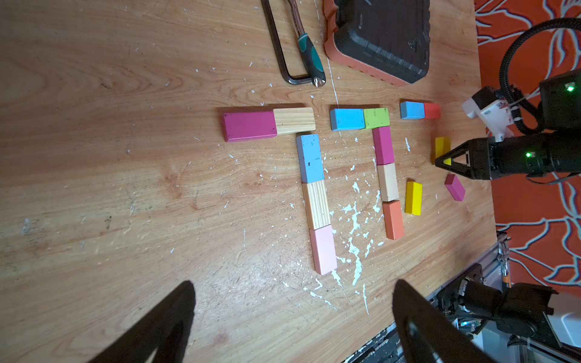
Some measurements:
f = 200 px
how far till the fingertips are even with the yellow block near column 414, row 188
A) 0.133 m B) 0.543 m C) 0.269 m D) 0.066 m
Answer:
C)
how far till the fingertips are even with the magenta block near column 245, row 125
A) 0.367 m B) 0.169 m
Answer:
B)
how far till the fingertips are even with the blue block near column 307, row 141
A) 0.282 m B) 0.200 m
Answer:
B)
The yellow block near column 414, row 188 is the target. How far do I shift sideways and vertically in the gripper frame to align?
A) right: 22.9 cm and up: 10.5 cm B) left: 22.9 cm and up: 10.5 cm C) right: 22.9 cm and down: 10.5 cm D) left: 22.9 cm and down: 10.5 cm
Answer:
C)
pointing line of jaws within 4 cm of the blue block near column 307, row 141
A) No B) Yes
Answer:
B)
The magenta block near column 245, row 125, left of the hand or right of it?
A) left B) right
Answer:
A)
